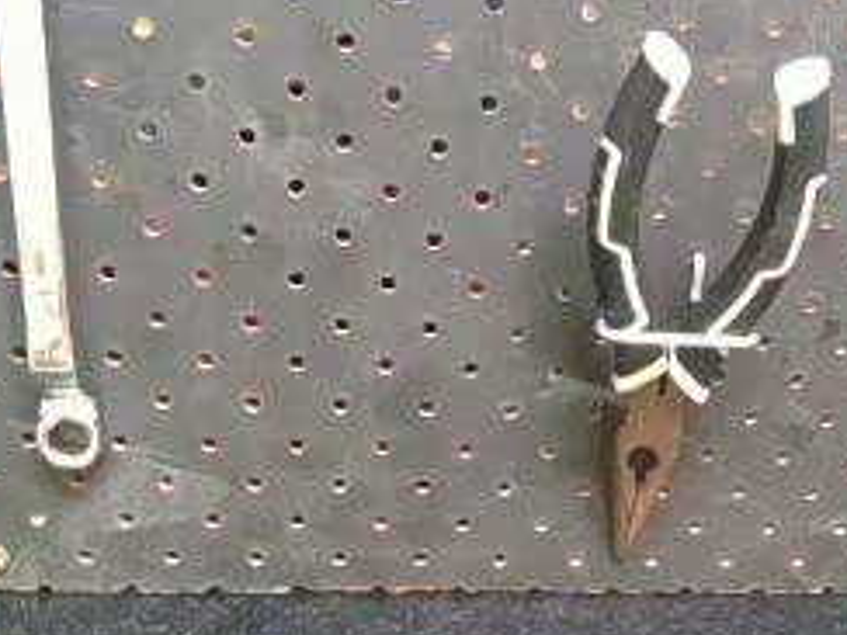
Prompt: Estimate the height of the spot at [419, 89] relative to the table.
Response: 6.2 inches

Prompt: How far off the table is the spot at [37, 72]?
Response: 6.2 inches

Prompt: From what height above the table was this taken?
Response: 9.1 inches

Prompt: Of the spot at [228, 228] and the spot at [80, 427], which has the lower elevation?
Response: the spot at [80, 427]

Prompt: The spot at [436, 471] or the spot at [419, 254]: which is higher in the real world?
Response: the spot at [419, 254]

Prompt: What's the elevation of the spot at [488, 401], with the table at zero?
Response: 2.7 inches

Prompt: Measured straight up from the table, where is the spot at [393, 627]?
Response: 0.0 inches

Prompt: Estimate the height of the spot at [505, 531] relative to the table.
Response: 0.9 inches

